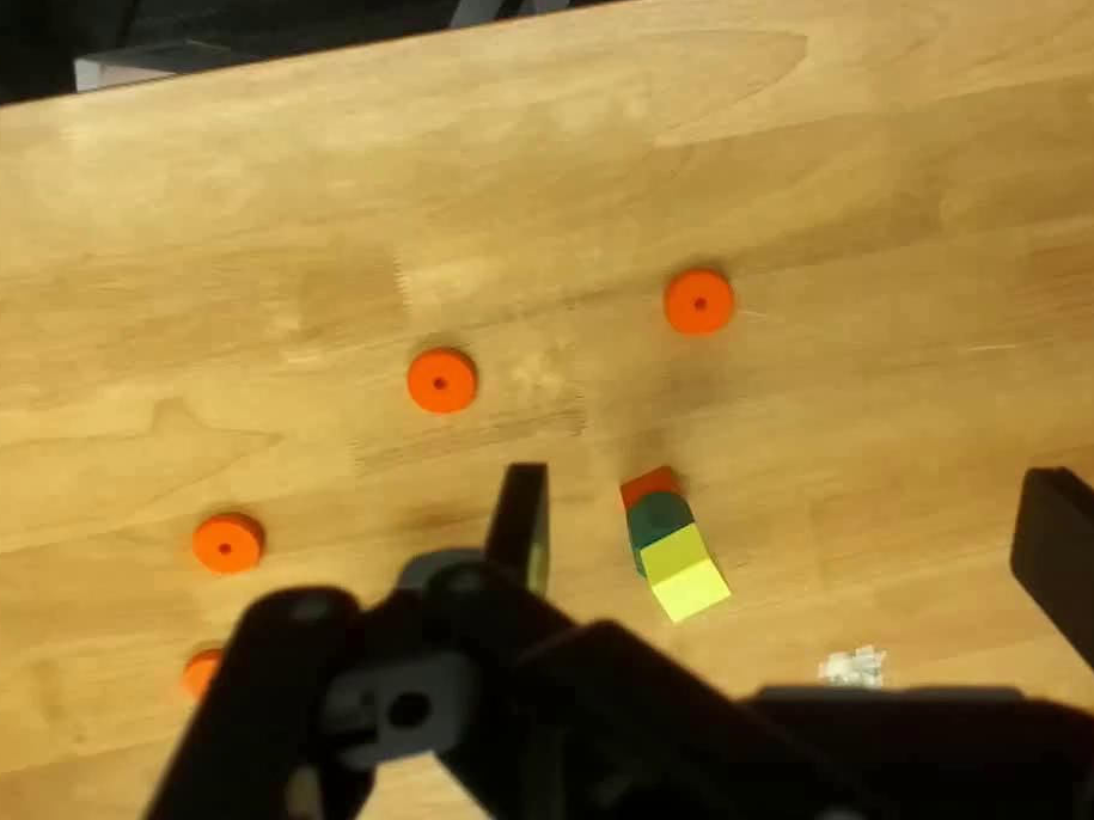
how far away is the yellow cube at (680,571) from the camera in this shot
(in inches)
Measured from the camera, the yellow cube at (680,571) is 17.5 inches away.

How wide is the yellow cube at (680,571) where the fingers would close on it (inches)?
The breadth of the yellow cube at (680,571) is about 1.3 inches.

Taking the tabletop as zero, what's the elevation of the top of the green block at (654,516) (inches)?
Measured up from the tabletop, the highest point of the green block at (654,516) is at 2.4 inches.

